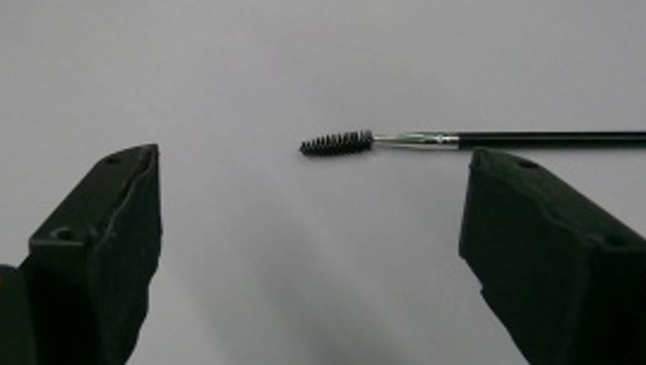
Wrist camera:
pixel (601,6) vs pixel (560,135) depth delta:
3.4 centimeters
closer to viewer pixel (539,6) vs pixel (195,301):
Pixel (195,301)
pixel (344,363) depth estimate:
16.0 centimeters
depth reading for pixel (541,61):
21.4 centimeters
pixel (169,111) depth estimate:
20.6 centimeters
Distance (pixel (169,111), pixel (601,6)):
18.6 centimeters
